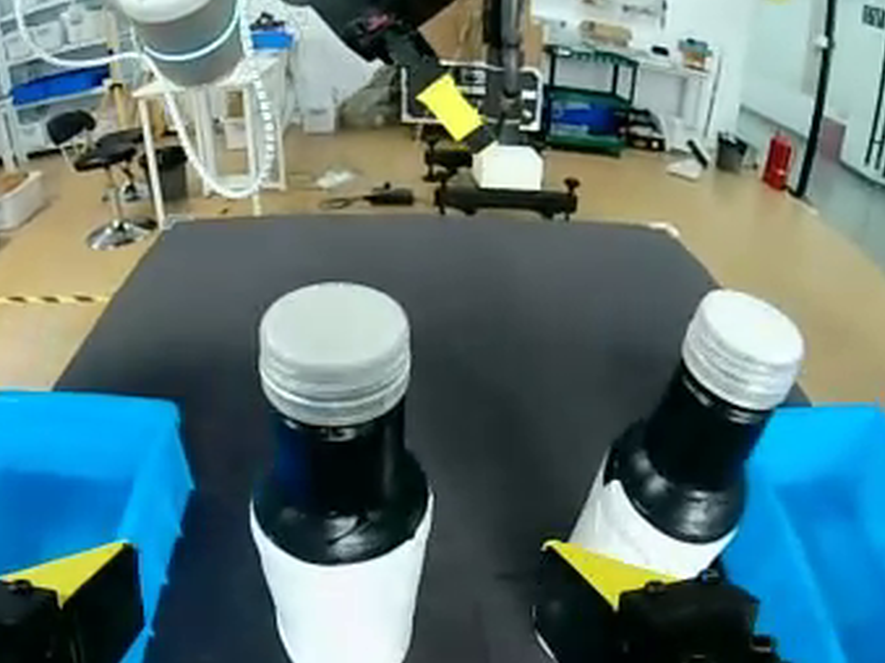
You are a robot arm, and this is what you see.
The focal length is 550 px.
Q: To pick up the grey cap seen at (332,338), how wide is it across, in cm? Roughly is fine. Digits only.
A: 4
Q: What's the camera depth reading for the grey cap seen at (332,338), in cm? Roughly is fine. Digits only.
A: 14
